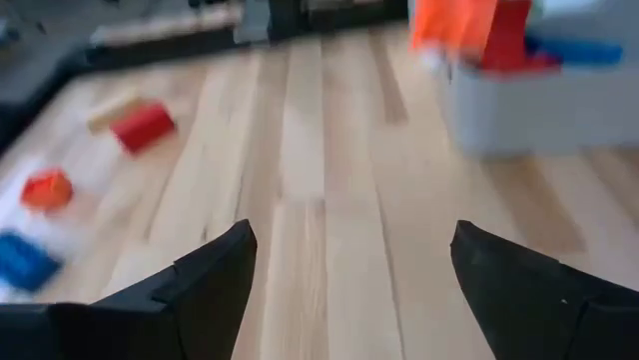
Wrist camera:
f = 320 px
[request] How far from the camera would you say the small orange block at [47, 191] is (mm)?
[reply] Looks like 309 millimetres.
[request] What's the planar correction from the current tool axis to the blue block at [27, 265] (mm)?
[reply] 244 millimetres to the left and 93 millimetres down in the gripper frame.
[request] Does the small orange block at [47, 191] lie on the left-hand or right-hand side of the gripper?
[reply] Left for the small orange block at [47, 191].
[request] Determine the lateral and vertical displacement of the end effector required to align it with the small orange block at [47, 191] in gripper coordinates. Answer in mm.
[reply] To center the small orange block at [47, 191] on the tool axis, the gripper moves 277 millimetres to the left and 58 millimetres down.
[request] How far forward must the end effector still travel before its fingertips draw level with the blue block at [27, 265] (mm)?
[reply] Something like 119 millimetres.
